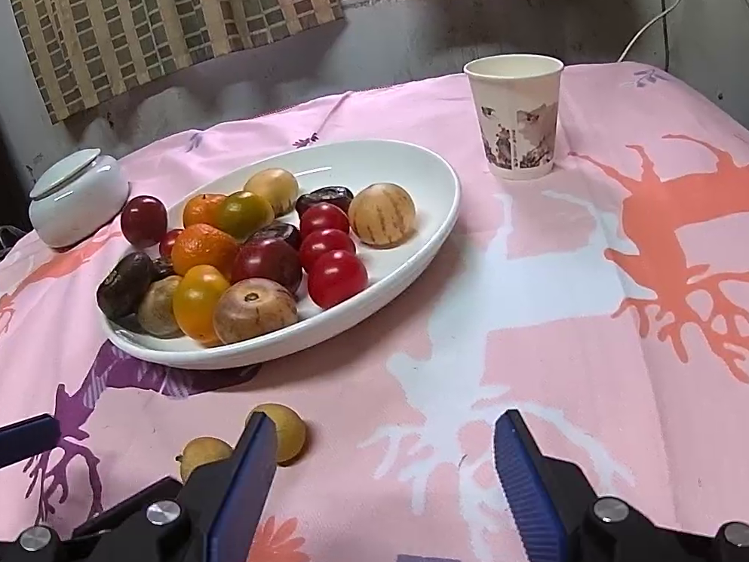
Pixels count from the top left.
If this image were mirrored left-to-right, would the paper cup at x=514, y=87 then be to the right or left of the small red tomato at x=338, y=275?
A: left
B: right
A

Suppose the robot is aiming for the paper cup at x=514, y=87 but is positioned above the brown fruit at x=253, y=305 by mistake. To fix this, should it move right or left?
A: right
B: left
A

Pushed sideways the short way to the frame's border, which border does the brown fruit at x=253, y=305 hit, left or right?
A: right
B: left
B

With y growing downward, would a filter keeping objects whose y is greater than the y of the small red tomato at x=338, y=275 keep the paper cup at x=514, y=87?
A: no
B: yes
A

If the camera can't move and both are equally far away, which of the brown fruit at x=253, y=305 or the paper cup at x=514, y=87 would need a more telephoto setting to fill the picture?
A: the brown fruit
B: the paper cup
A

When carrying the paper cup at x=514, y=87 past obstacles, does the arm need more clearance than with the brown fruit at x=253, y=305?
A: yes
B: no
A

